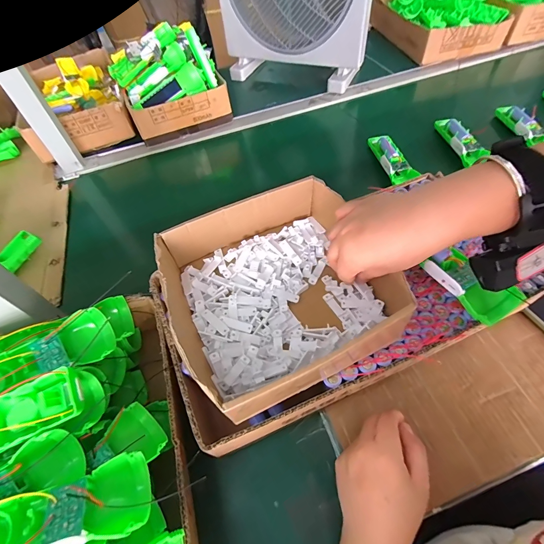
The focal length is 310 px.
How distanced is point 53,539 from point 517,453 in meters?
0.413

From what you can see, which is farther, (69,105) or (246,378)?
(69,105)

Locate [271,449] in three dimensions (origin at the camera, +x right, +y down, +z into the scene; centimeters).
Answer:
(-0.1, 19.3, 34.2)

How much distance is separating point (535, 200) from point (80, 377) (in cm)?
38.4

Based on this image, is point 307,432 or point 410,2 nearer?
point 307,432

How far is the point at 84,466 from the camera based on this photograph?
0.879 feet

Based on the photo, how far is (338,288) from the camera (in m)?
0.353

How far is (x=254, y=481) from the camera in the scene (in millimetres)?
329

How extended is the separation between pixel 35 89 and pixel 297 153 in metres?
0.639

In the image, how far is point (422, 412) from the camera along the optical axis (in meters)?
0.354

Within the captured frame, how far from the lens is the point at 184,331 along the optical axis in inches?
11.61

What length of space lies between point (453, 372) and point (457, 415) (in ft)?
0.160

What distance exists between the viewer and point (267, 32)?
0.780 metres

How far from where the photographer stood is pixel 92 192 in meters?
0.724

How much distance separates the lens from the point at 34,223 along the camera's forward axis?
1.912ft

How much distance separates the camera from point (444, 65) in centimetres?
81.4

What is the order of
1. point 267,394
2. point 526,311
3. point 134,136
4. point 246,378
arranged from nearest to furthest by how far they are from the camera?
point 267,394, point 246,378, point 526,311, point 134,136

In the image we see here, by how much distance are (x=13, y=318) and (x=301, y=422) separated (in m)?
0.332

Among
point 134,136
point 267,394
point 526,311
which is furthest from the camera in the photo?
point 134,136

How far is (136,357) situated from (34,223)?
388 millimetres

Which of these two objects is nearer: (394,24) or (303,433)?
(303,433)

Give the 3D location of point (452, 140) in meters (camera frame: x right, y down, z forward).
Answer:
(0.341, -0.247, 0.594)

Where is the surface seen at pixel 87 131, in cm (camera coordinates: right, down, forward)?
(-39.2, -29.7, 66.8)
